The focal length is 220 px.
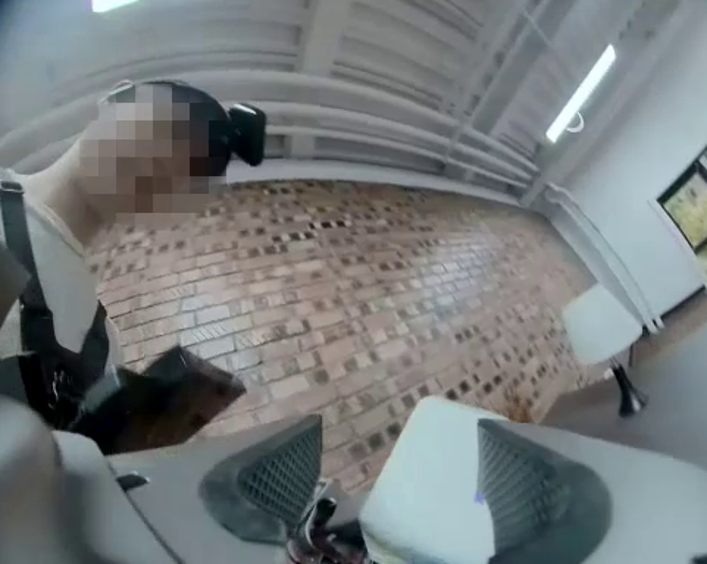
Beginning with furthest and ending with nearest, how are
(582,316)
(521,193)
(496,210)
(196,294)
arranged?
(521,193) → (496,210) → (196,294) → (582,316)

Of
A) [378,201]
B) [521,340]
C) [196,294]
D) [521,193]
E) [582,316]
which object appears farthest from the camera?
[521,193]

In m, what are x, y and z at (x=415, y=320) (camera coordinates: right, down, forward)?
(0.245, 0.154, 0.849)

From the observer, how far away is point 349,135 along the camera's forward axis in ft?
4.195

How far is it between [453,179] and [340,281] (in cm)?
184.7

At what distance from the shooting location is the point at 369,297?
0.869 meters

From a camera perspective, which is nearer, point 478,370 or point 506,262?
point 478,370

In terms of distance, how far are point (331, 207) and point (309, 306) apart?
61.0 cm

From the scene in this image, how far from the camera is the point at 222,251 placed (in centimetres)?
83.9

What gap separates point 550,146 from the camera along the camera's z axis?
1.959 metres

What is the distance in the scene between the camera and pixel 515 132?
2000mm

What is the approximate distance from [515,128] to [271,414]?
3.331 m

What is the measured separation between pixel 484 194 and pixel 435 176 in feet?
2.105

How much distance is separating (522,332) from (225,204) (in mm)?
1652

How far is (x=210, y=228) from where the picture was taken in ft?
2.946

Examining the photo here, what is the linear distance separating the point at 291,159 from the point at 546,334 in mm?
1970

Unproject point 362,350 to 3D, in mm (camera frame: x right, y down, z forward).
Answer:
(26, 229, 722)

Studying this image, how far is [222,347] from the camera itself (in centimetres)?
62.5

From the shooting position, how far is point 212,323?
2.168 feet

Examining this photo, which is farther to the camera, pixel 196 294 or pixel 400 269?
pixel 400 269

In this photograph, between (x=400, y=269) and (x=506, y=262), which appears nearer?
(x=400, y=269)

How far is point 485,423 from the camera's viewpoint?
0.237 ft

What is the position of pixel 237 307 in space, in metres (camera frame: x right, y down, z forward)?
(-0.389, 0.078, 0.714)
